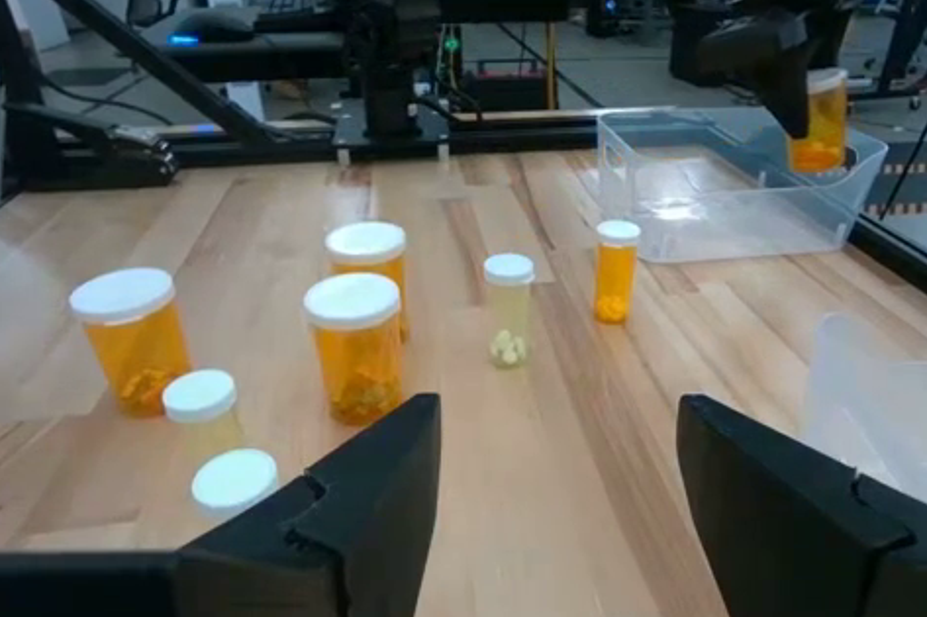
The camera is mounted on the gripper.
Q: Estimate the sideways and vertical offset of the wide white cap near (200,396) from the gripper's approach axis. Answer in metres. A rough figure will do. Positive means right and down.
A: (-0.13, 0.06)
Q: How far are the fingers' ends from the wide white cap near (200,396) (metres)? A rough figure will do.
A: 0.19
